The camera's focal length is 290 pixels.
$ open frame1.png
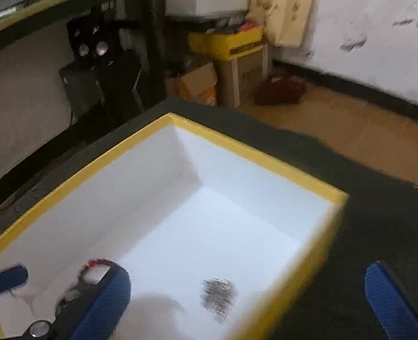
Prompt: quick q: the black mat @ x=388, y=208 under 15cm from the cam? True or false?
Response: False

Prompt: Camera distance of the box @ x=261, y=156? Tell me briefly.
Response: The scene depth at the box @ x=261, y=156 is 28.4cm.

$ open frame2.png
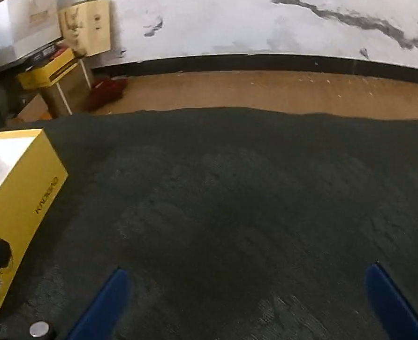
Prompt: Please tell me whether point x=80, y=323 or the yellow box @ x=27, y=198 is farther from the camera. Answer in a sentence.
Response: In terms of distance to the camera, between point x=80, y=323 and the yellow box @ x=27, y=198 the larger belongs to the yellow box @ x=27, y=198.

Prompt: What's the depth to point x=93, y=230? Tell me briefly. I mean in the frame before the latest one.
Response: Along the camera's viewing axis, point x=93, y=230 is 34.5cm out.

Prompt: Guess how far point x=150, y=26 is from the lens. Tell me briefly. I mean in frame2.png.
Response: Point x=150, y=26 is at a depth of 156.4cm.

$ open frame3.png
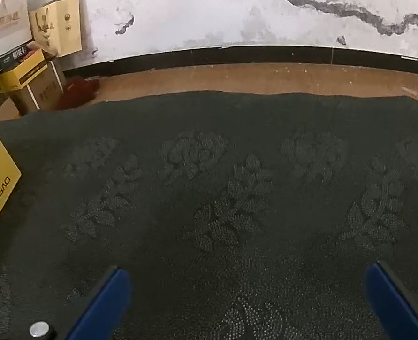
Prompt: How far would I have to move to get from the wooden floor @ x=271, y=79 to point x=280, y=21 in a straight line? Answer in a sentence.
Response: The vector from the wooden floor @ x=271, y=79 to point x=280, y=21 has a length of 34.7cm.

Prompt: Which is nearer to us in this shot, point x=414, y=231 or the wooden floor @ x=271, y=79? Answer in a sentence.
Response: In the comparison between point x=414, y=231 and the wooden floor @ x=271, y=79, the closer to the camera is point x=414, y=231.

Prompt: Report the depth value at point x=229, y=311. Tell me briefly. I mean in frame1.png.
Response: The distance between the lens and point x=229, y=311 is 27.2cm.

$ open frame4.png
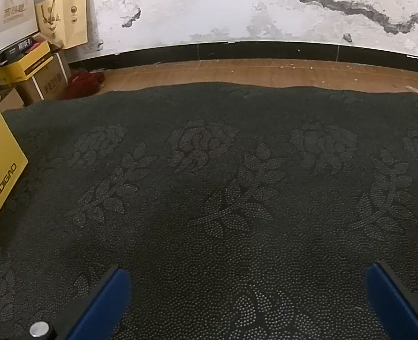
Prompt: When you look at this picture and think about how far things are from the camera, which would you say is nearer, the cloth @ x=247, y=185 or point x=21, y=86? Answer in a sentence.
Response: Between the cloth @ x=247, y=185 and point x=21, y=86, the one more in the foreground is the cloth @ x=247, y=185.

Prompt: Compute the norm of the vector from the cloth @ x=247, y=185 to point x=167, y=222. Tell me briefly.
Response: The 3D distance between the cloth @ x=247, y=185 and point x=167, y=222 comes to 9.8cm.

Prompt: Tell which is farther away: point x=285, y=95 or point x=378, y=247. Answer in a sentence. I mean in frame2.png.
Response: Given point x=285, y=95 and point x=378, y=247, the farther one from the lens is point x=285, y=95.

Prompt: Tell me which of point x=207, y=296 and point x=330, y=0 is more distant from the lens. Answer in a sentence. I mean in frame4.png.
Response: Of point x=207, y=296 and point x=330, y=0, the more distant from the viewpoint is point x=330, y=0.

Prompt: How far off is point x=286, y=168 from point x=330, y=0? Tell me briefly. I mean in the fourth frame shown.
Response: Between point x=330, y=0 and point x=286, y=168, the distance is 138.7cm.

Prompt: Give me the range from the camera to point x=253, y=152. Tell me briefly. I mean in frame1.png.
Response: The camera is separated from point x=253, y=152 by 29.0cm.

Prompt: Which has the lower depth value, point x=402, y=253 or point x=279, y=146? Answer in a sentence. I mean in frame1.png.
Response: Between point x=279, y=146 and point x=402, y=253, the nearer to the camera turns out to be point x=402, y=253.

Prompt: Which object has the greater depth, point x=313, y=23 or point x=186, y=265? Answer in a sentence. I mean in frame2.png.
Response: When point x=313, y=23 and point x=186, y=265 are compared by camera distance, the farther is point x=313, y=23.

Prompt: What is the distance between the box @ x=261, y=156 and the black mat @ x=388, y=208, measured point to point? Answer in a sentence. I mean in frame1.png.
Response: The 3D distance between the box @ x=261, y=156 and the black mat @ x=388, y=208 comes to 21.3cm.

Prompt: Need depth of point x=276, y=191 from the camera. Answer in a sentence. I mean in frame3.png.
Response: Seen from the camera, point x=276, y=191 lies at a depth of 31.6cm.

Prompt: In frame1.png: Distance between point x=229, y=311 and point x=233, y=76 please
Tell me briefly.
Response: The Euclidean distance from point x=229, y=311 to point x=233, y=76 measures 119.9cm.

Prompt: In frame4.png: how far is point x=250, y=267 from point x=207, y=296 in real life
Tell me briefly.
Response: The distance of point x=207, y=296 from point x=250, y=267 is about 4.8cm.

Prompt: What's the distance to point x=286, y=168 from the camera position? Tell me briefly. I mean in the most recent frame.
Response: The image puts point x=286, y=168 at a depth of 32.8cm.

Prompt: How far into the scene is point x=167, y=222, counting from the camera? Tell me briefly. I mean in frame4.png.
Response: Along the camera's viewing axis, point x=167, y=222 is 29.9cm out.

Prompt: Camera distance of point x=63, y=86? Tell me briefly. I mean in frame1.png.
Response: Point x=63, y=86 sits 121.4cm from the camera.

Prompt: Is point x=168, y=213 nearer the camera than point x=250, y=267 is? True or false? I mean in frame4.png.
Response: False

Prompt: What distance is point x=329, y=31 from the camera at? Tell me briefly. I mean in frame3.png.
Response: From the lens, point x=329, y=31 is about 135.5cm away.

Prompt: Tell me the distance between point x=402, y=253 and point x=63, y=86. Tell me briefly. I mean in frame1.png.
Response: The distance from point x=402, y=253 to point x=63, y=86 is 141.7cm.

